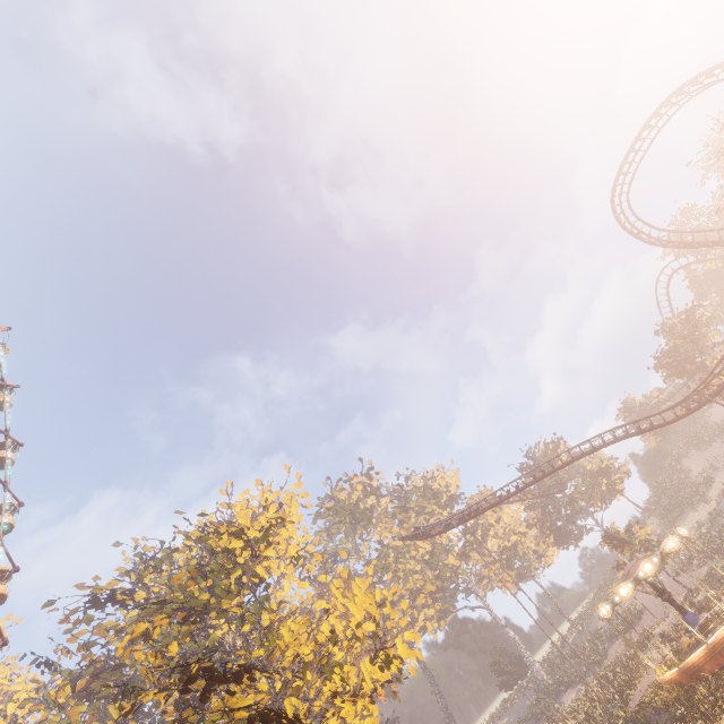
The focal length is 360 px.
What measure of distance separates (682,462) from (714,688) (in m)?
59.4

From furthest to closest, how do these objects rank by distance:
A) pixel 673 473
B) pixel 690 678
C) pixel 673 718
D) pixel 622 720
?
pixel 673 473 → pixel 622 720 → pixel 690 678 → pixel 673 718

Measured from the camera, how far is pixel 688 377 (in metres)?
44.4

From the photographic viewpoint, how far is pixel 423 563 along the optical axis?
56.8 meters

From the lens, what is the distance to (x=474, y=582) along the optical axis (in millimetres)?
56938

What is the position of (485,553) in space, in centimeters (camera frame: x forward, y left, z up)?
(6450, -2207, -3416)

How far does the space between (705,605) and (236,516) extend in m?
29.4

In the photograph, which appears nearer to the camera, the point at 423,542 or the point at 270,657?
the point at 270,657

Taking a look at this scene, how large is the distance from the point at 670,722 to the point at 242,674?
2017 centimetres

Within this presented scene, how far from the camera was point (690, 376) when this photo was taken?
1772 inches

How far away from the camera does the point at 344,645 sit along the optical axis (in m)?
17.9

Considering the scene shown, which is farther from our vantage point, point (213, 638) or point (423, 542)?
point (423, 542)

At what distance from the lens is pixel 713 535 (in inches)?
1502

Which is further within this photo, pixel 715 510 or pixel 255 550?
pixel 715 510

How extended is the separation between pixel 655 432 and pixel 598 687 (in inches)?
1788

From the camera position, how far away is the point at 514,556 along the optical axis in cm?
5856

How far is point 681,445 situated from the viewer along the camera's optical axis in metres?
64.6

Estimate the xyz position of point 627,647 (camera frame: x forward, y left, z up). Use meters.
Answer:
(35.72, -26.18, -28.18)

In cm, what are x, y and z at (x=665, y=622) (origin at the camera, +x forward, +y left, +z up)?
(3353, -2813, -2415)

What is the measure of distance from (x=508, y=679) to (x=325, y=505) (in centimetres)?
3578

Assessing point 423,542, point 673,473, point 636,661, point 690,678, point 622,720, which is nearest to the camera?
point 690,678

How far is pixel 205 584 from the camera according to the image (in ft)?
53.7

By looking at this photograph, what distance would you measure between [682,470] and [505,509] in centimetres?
2850
